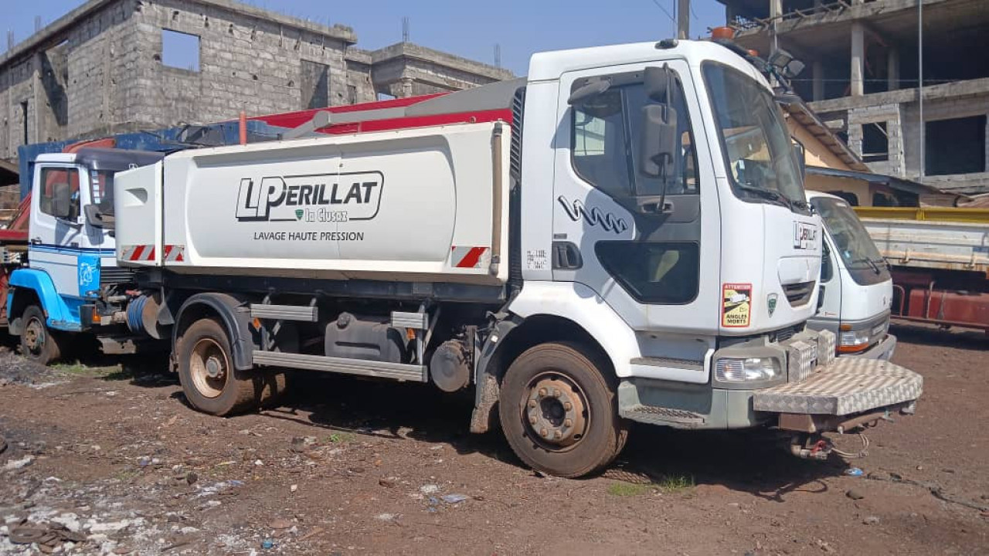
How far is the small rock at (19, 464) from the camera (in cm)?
592.2
